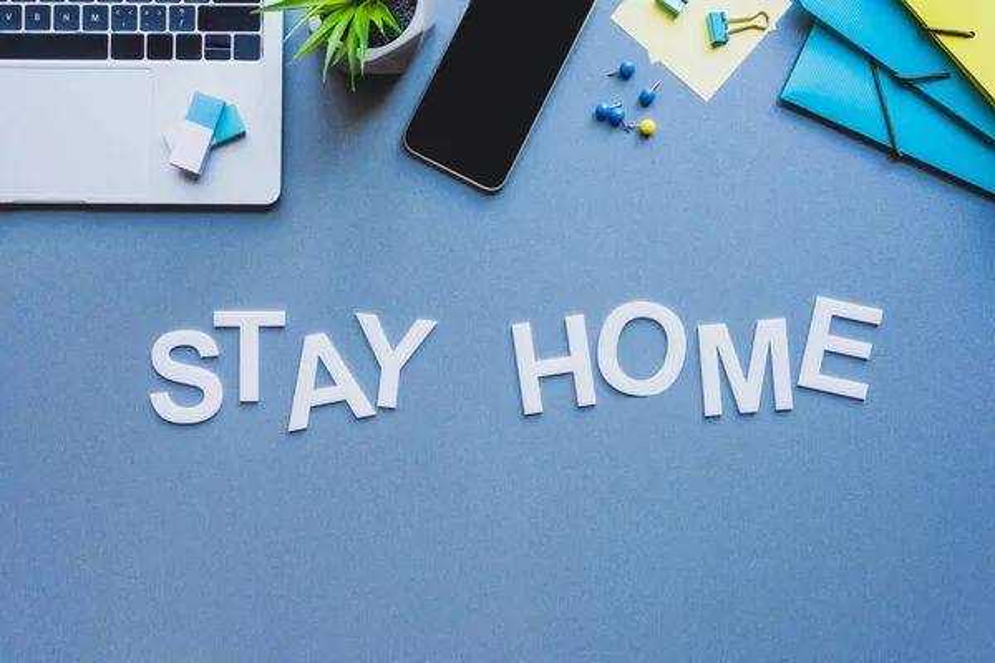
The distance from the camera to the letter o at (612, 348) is 97.4 centimetres.
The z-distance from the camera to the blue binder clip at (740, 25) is 97.2 centimetres.
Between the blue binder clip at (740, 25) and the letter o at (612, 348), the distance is 22.9 centimetres.
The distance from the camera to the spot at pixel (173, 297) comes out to 96.5 centimetres.
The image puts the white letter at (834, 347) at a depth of 98.1 centimetres.
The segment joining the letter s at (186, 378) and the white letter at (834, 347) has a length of 42.8 centimetres.
